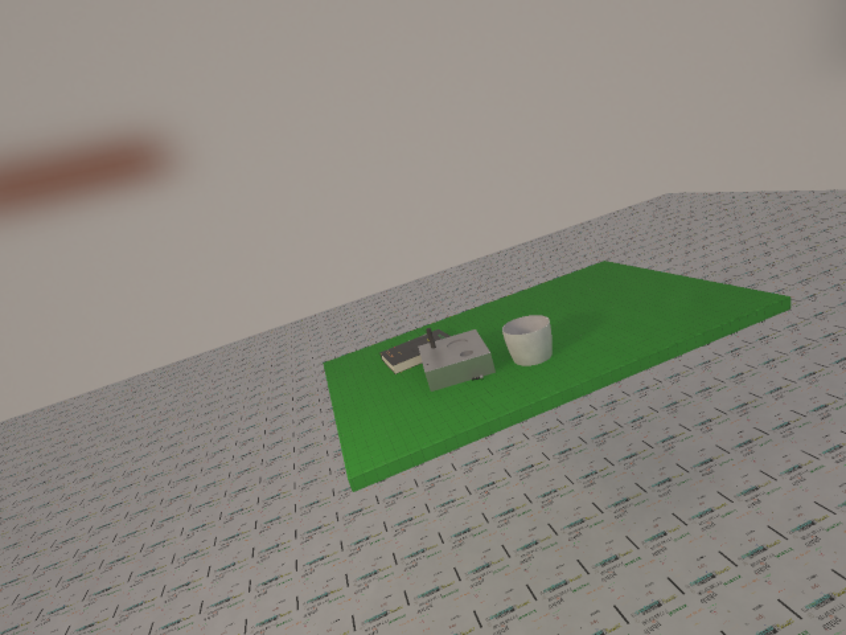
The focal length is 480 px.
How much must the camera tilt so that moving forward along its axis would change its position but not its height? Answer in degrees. 18°.
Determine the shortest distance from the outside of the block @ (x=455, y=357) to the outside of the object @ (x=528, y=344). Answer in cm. 4.0 cm.
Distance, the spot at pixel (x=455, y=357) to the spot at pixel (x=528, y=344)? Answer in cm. 15.6 cm.
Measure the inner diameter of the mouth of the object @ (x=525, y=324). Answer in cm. 9.8 cm.
